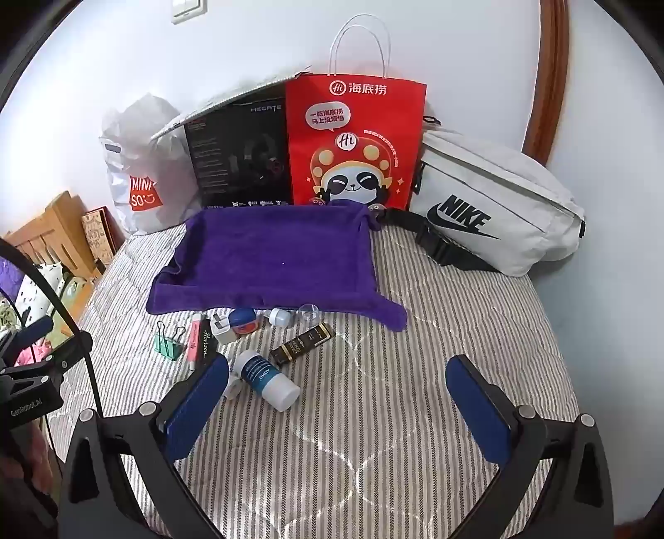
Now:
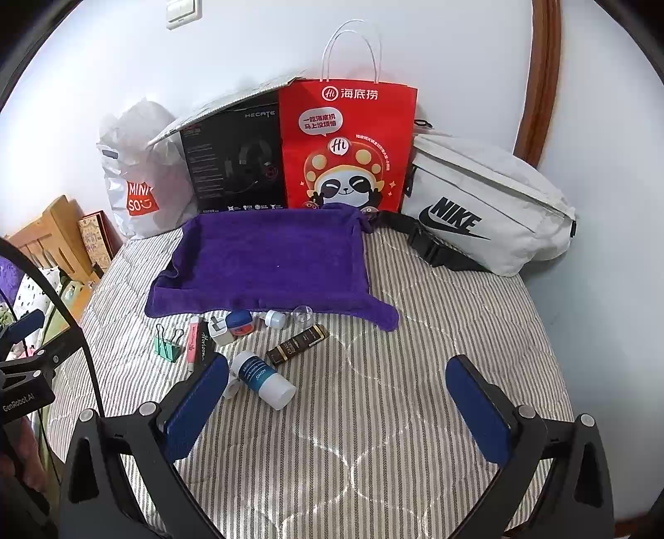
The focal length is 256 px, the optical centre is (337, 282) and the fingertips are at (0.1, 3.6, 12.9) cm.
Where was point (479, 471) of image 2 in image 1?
[486, 475]
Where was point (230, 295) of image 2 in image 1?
[232, 293]
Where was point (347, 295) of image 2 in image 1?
[352, 294]
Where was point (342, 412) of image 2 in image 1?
[348, 415]
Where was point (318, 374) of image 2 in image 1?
[323, 375]
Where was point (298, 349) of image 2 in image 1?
[303, 348]
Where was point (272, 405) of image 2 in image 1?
[276, 406]
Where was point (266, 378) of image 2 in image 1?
[270, 379]
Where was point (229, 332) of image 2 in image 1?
[232, 330]
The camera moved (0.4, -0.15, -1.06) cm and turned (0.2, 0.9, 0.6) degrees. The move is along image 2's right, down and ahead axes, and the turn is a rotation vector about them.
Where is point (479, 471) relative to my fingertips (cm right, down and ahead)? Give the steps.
Same point in image 1: (486, 475)
Lens distortion: too large to triangulate
Estimated depth ≈ 20.4 cm
Right of the camera ≈ 16.7 cm
Down from the camera ≈ 22.3 cm
From the fingertips = (right, down, depth) − fingertips = (16.7, 22.3, 20.4) − (0.1, 3.6, 12.9) = (16.6, 18.7, 7.5) cm
Between the fingers? no
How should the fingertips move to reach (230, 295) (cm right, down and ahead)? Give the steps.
Same point in image 1: (232, 293)
Lens distortion: small
With the camera's turn undone = (232, 293) rotated by (-0.2, -0.9, -0.6) degrees = (227, 295)
Shift in x = 227 − 230 = -3 px, too small to triangulate
Estimated depth ≈ 33.3 cm
Right of the camera ≈ -14.9 cm
Down from the camera ≈ 1.9 cm
From the fingertips = (right, down, depth) − fingertips = (-14.9, 1.9, 33.3) − (0.1, 3.6, 12.9) = (-15.0, -1.7, 20.4) cm
Between the fingers? no
